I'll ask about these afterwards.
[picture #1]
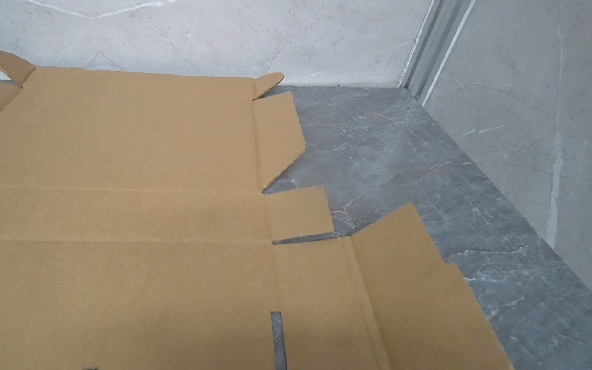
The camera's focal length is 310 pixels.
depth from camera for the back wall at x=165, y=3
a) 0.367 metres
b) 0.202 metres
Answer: a
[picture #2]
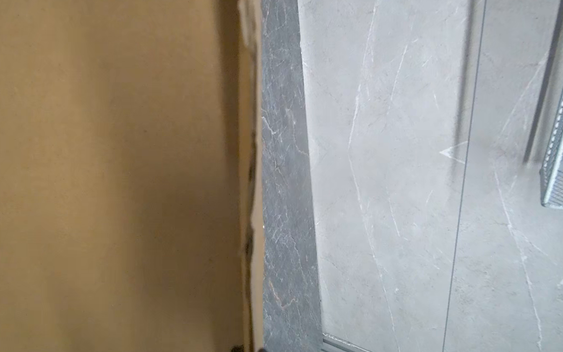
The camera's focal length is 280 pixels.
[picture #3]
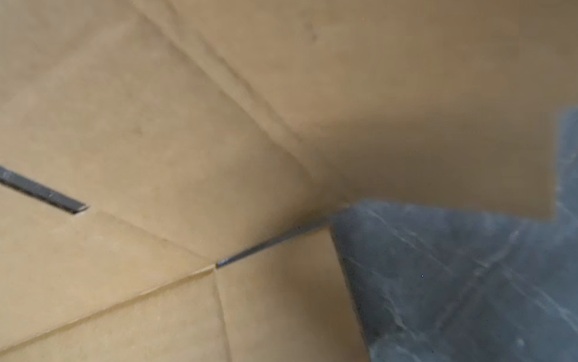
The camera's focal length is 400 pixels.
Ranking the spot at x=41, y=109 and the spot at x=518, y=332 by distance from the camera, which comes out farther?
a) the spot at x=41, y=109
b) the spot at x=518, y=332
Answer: b
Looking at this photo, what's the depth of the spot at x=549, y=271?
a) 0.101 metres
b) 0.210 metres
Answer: a
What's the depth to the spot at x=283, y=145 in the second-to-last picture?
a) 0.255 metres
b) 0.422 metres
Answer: b
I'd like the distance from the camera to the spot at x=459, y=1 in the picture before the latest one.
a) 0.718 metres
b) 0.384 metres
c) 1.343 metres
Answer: b
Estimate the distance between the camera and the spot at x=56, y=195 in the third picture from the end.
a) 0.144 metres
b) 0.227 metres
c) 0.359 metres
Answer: b
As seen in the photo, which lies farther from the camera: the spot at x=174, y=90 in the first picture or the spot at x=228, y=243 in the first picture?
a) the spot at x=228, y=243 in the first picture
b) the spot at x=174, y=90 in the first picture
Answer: b
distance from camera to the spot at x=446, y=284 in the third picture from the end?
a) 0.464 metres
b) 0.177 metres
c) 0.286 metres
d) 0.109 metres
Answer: b
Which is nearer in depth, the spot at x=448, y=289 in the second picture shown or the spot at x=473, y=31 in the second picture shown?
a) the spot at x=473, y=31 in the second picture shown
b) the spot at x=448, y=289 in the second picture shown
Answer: a
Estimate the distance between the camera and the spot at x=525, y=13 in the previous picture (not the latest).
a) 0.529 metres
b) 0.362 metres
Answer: b
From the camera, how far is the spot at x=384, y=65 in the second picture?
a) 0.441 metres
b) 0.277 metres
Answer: a
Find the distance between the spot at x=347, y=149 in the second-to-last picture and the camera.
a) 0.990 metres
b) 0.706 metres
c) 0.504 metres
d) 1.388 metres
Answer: c
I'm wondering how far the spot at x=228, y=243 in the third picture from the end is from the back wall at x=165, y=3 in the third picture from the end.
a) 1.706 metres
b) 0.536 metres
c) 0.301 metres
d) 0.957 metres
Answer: c
